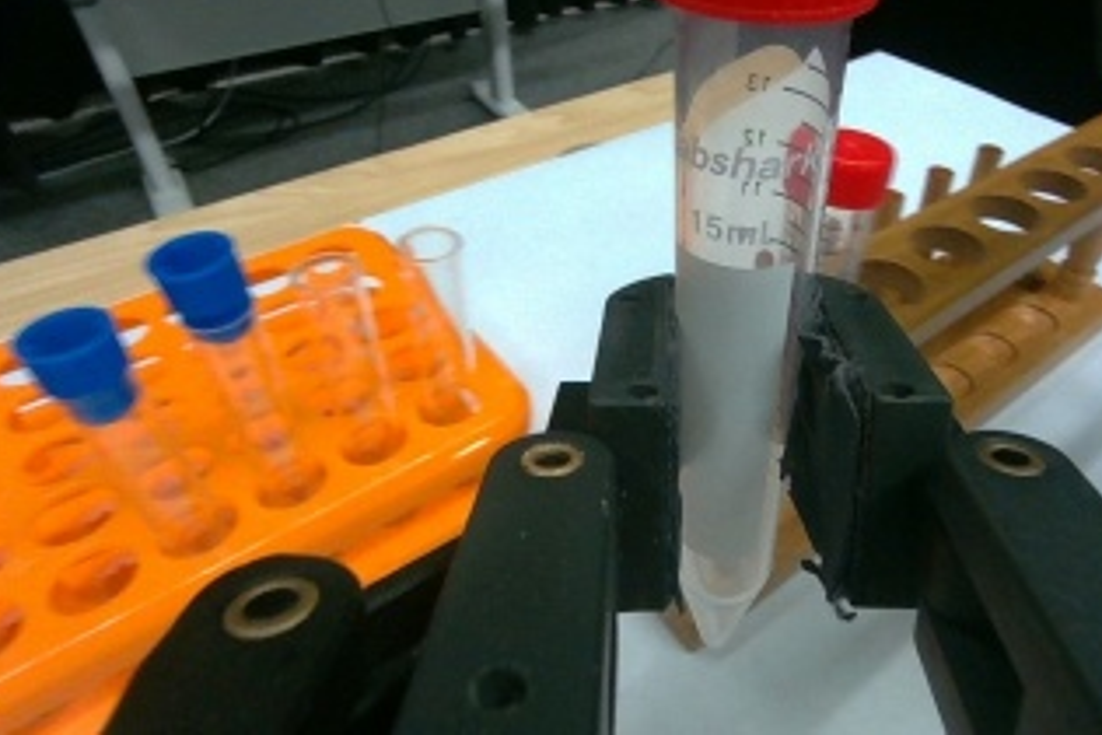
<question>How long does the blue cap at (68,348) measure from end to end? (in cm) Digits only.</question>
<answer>2.3</answer>
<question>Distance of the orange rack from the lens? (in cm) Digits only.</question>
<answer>17.1</answer>
